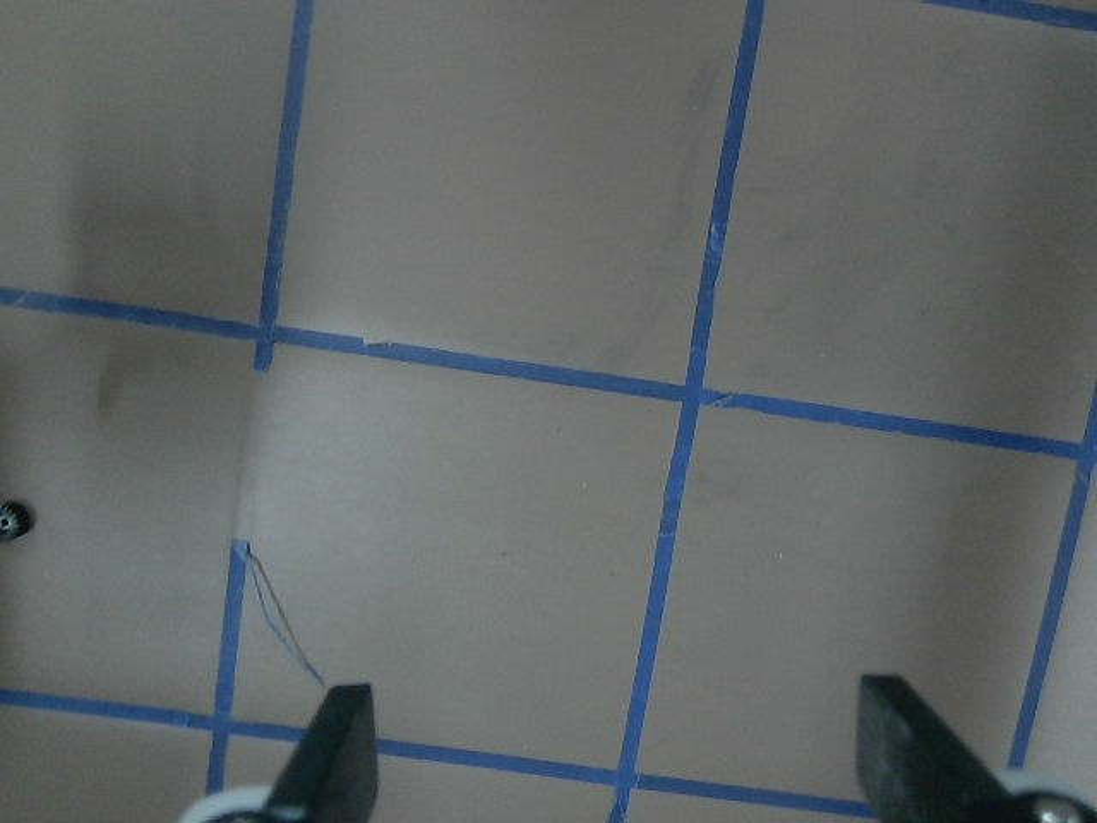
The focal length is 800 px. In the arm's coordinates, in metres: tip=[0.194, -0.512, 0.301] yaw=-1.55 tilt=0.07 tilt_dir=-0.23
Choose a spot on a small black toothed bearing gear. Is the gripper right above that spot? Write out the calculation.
Small black toothed bearing gear: pixel (17, 523)
Spot straight below the gripper: (565, 487)
Error right in the image ≈ -0.315 m
Error up in the image ≈ -0.013 m
Image right, in the arm's axes = (cos(yaw), sin(yaw)) = (cos(-1.55), sin(-1.55)) = (0.021, -1.000)
Image up, in the arm's axes = (-sin(yaw), cos(yaw)) = (1.000, 0.021)
Move = error right × image right + error up × image up = -0.315 × (0.021, -1.000) + (-0.013) × (1.000, 0.021) = (-0.020, 0.315) m
Goal = tip + move = (0.194, -0.512) + (-0.020, 0.315) = (0.174, -0.197) m
Distance to move = √((-0.020)² + 0.315²) = 0.316 m
Lined up (within 0.02 m)? 0.316 ≥ 0.02, so no
